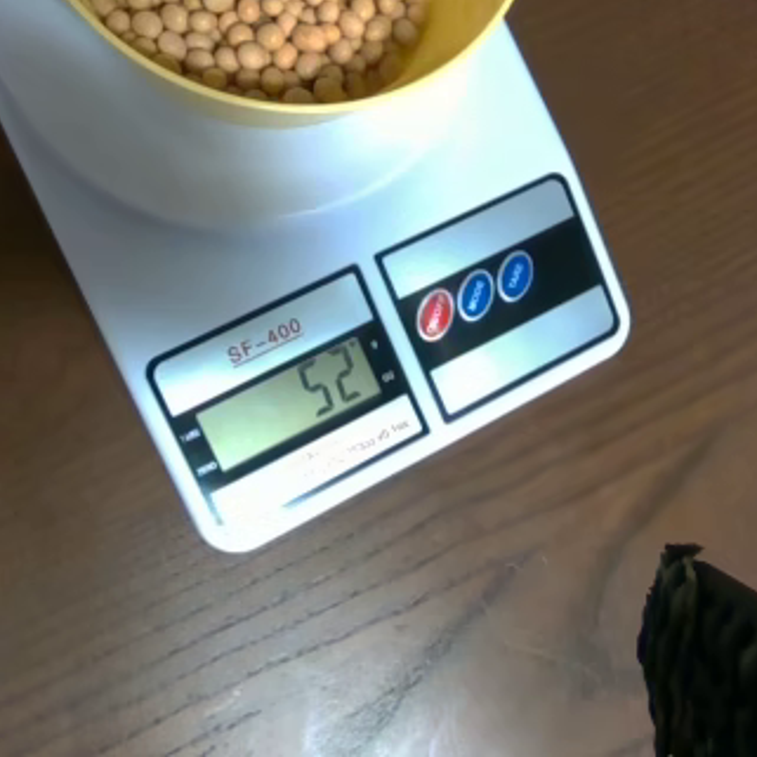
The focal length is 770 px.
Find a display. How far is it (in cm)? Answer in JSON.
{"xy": [328, 380], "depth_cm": 22.5}
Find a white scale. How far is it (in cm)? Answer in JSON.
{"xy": [345, 274], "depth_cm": 22.6}
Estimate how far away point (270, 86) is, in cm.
19.5
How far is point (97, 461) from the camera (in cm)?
22.9
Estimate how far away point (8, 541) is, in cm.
22.2
